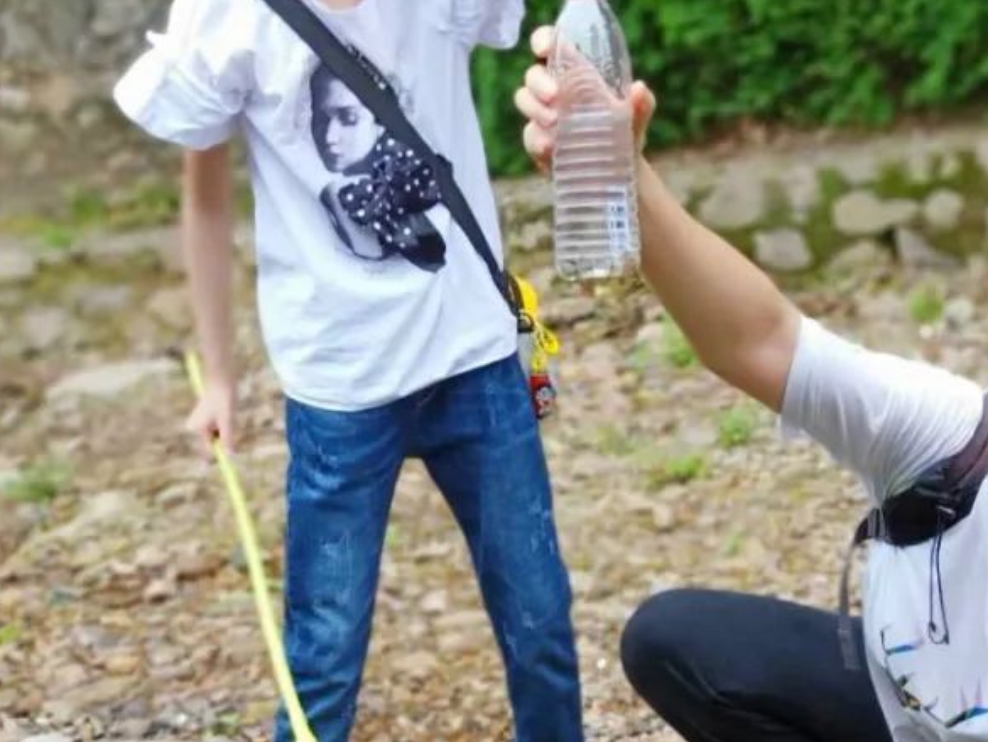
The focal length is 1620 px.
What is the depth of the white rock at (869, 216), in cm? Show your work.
Opposite edges: (831, 210), (918, 210)
True span ~ 30.8 cm
Span in pixels = 918 - 831 = 87 px
Depth = focal length * true span / span in pixels = 1620 * 30.8 / 87 = 573.5 cm
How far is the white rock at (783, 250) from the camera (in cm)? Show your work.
Opposite edges: (753, 251), (812, 251)
True span ~ 20.9 cm
Span in pixels = 812 - 753 = 59 px
Depth = focal length * true span / span in pixels = 1620 * 20.9 / 59 = 573.9 cm
